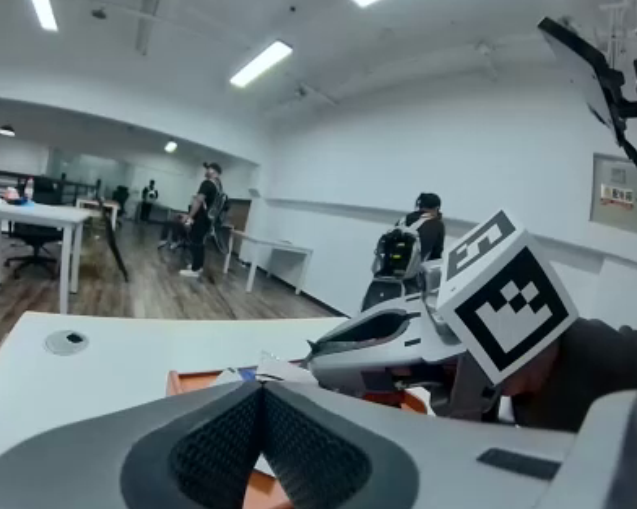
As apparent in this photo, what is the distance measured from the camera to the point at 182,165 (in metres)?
4.954

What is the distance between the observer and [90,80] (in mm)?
2267

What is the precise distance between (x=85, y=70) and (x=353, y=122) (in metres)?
4.207

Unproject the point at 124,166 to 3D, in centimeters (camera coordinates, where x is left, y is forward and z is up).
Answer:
(414.9, 415.6, 201.8)

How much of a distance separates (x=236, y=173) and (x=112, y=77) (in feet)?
10.979

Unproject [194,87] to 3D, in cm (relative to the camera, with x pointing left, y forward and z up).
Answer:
(200.3, 342.6, 296.8)

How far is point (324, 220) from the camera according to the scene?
146.96 inches

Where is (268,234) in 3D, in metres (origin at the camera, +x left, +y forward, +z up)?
(0.952, 4.715, 0.387)

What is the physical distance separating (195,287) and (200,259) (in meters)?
0.596

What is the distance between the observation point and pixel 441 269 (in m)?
0.183

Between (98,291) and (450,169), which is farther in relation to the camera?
(450,169)

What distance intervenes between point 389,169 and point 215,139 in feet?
10.023

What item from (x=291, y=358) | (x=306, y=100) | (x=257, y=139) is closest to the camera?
(x=291, y=358)

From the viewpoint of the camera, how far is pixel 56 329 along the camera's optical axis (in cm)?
22.5

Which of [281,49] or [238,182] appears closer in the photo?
[281,49]

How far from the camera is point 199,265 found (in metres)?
3.204

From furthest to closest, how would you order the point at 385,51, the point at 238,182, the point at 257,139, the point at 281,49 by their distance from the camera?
the point at 238,182 > the point at 257,139 > the point at 385,51 > the point at 281,49

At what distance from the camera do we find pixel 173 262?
11.264ft

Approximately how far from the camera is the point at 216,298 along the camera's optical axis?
2.612 m

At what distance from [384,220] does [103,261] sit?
3633 mm

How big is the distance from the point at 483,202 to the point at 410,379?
2.602 metres

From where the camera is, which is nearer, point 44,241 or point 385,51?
point 44,241

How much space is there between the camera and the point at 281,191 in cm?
442.0
